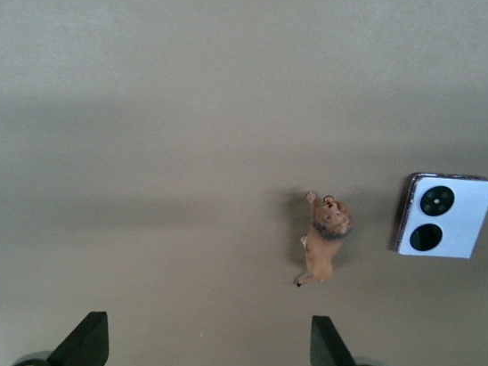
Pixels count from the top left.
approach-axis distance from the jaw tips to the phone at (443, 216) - 0.17 metres
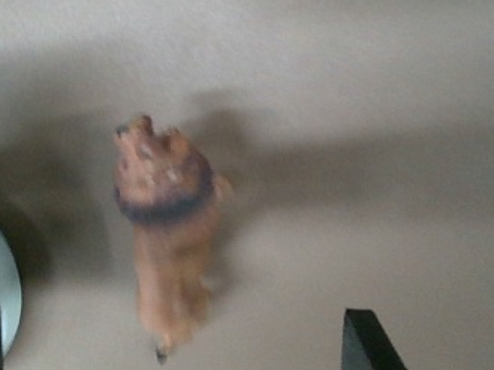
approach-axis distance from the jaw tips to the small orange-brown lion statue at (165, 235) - 0.04 metres
